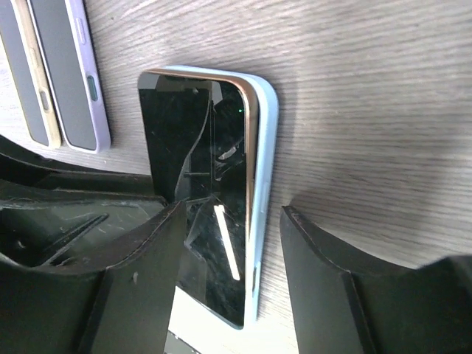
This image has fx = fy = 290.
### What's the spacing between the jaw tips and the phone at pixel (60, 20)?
About 20.2 centimeters.

